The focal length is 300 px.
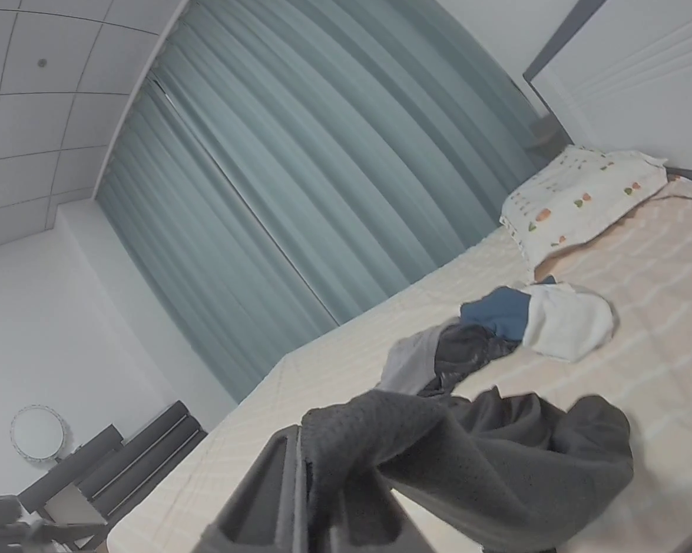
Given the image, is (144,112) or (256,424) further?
(144,112)

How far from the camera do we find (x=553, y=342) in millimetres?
437

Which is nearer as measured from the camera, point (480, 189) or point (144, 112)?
point (480, 189)

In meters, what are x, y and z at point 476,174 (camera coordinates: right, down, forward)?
(0.703, -0.532, 1.529)

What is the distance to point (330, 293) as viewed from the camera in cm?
206.0

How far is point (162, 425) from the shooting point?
2.245m

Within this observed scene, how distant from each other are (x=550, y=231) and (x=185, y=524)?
4.112 ft

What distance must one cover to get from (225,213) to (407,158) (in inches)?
53.20

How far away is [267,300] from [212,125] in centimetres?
136.8

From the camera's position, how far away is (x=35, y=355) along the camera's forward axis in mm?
1837

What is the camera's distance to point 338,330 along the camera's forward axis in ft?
5.443

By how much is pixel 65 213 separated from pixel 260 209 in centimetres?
230.8

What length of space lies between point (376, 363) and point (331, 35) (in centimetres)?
174.0

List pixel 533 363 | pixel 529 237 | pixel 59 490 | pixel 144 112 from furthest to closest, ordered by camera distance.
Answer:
pixel 144 112 > pixel 59 490 > pixel 529 237 > pixel 533 363

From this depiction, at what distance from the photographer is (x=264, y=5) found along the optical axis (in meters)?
1.477

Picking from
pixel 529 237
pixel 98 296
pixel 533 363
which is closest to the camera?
pixel 533 363

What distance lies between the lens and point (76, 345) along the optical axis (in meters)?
2.175

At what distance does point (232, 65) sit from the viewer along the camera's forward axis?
1691 mm

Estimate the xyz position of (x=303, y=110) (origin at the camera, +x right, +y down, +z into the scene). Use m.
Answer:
(-0.239, -1.002, 1.679)

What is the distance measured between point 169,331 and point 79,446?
54.96 inches

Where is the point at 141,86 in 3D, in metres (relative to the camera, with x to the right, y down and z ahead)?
(-1.686, -1.628, 1.951)

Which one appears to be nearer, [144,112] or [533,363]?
[533,363]

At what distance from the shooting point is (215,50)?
66.07 inches
